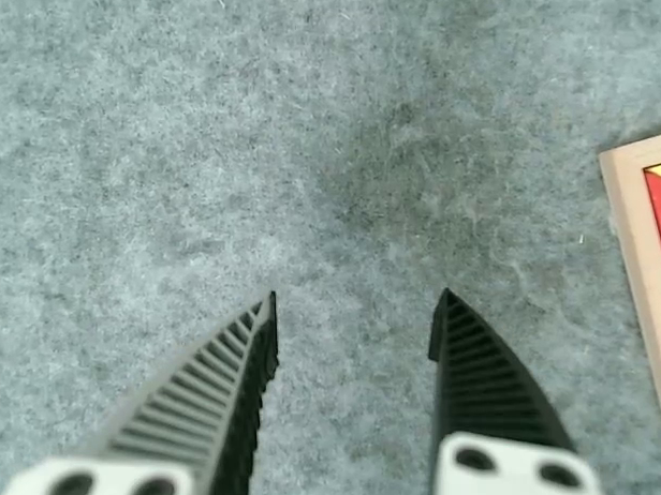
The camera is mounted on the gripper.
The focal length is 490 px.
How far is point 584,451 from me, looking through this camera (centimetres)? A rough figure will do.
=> 18
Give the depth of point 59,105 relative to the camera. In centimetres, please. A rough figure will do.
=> 17
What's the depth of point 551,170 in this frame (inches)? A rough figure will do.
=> 7
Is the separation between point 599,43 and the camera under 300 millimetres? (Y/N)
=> Y
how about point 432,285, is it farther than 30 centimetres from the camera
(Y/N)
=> N
